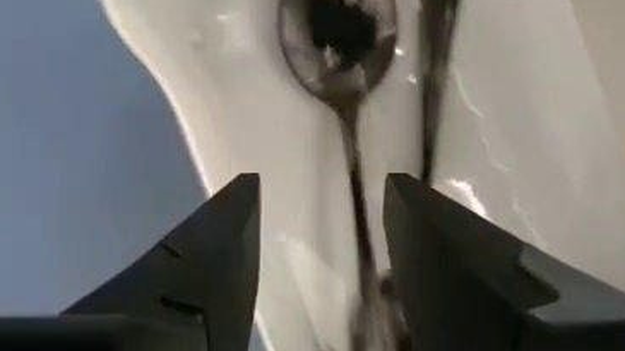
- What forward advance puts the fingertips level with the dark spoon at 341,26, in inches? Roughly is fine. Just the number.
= 4
